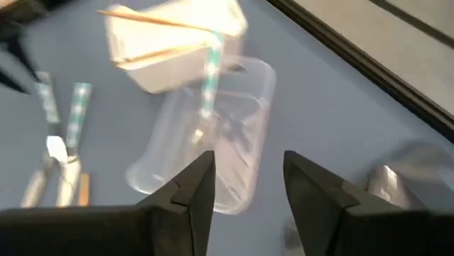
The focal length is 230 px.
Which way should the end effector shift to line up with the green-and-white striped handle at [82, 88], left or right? I'd say left.
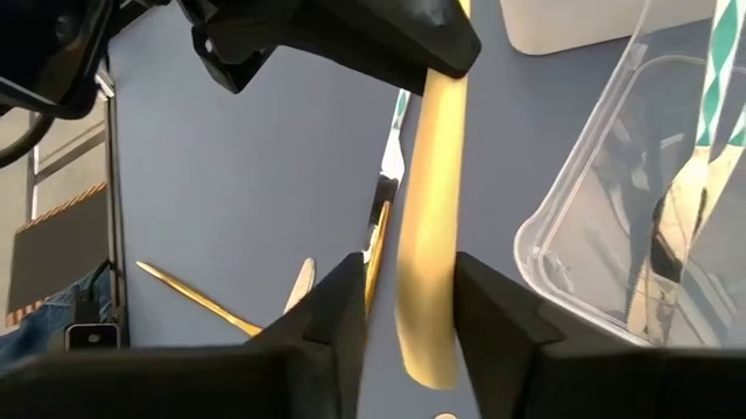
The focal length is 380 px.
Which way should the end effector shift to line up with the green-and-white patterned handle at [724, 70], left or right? I'd say right.
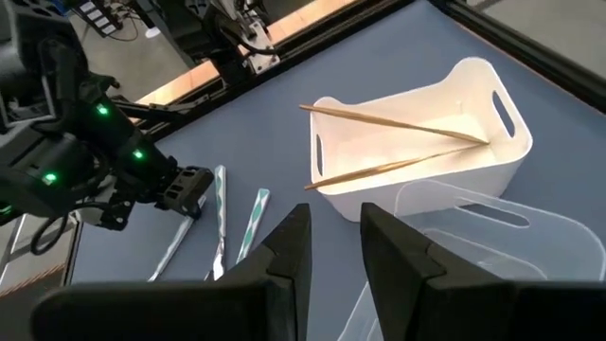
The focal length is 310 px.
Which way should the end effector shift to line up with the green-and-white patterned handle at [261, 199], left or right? I'd say left.
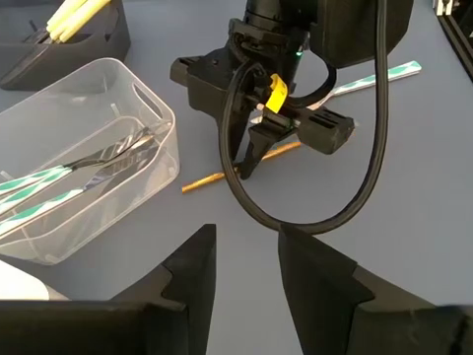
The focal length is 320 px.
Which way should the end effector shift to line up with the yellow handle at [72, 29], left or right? I'd say left.
